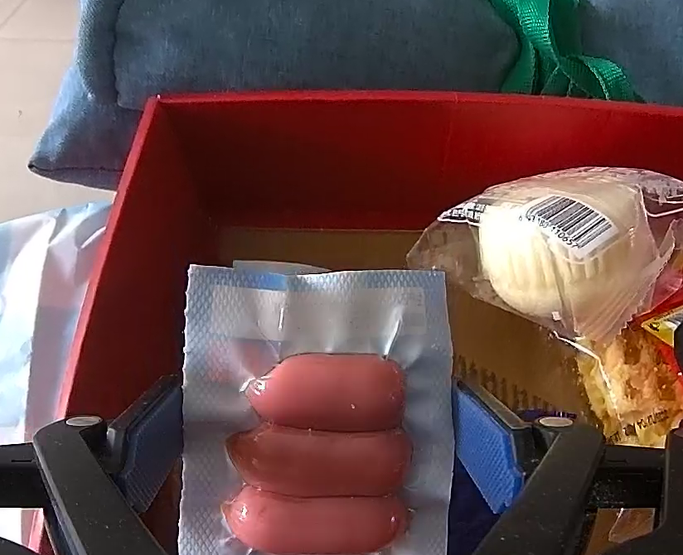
> What's the distance to the big red box at [491, 122] from the camera position in cm? Tell me briefly.
The big red box at [491, 122] sits about 22.0 cm away.
> camera to pixel [384, 69] distance pls
Give it in cm. Tell me briefly.
It's 24.3 cm away.
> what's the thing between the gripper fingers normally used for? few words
Eating, as food
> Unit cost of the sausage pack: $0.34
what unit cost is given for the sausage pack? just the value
$0.34
> If you stretched a string from pixel [92, 374] straight to the wrapped white cake at [558, 238], how long would it be in cm? Tell me briefly.
Roughly 14.1 cm.
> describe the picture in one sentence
A gripper with blue pads holds a vacuum-sealed pack of three sausages over a red box that also has other packaged food in it, with blue fabric behind.
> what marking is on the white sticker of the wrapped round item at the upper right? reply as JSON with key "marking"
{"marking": "barcode"}
